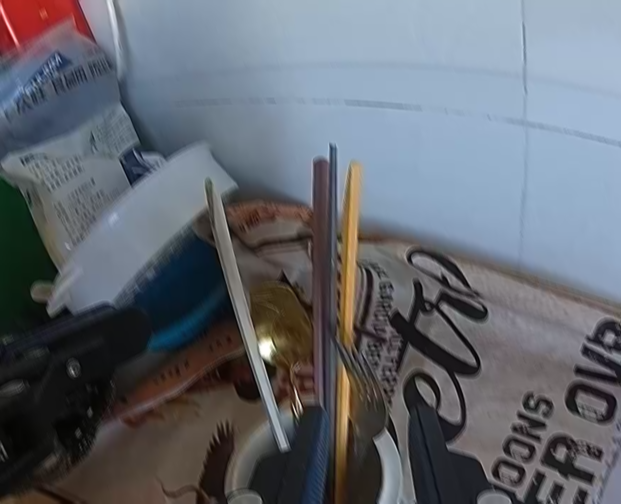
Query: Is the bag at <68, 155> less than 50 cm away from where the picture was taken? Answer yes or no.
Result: Yes
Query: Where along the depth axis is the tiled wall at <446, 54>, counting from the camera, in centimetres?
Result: Approximately 22.7 cm
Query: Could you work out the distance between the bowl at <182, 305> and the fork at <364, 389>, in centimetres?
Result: Approximately 21.6 cm
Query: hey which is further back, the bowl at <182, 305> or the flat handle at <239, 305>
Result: The bowl
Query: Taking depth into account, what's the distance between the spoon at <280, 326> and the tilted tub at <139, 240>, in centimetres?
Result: Approximately 13.8 cm
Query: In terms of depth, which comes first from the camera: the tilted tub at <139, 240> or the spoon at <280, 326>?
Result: The spoon
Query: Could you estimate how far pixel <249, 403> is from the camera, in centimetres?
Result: Approximately 34.2 cm
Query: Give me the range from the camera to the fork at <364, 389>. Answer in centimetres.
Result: Approximately 20.4 cm
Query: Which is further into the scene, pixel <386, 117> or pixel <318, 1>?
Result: Pixel <386, 117>
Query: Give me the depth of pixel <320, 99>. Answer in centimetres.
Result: Approximately 30.7 cm
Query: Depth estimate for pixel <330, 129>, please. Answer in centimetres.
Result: Approximately 32.4 cm
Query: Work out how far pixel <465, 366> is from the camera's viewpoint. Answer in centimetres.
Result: Approximately 30.9 cm
